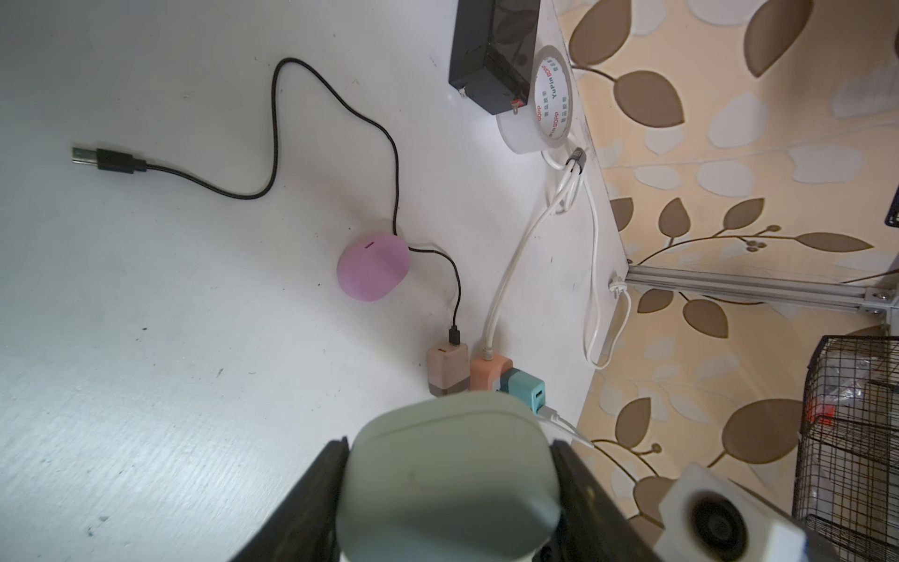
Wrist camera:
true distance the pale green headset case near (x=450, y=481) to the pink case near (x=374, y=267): 182 mm
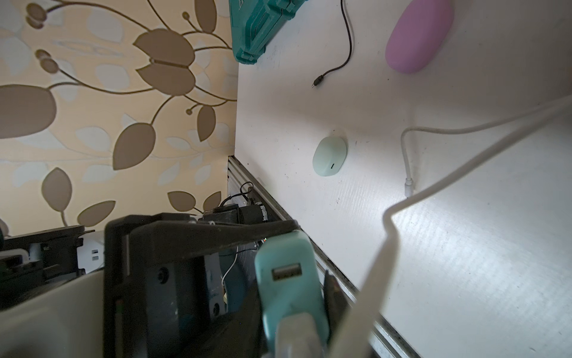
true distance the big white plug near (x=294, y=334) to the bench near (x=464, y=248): 192 mm
